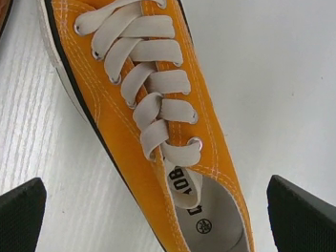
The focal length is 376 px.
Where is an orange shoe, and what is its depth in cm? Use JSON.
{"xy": [152, 127], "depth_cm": 20.1}
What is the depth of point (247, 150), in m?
0.28
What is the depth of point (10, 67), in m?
0.25
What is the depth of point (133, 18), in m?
0.20
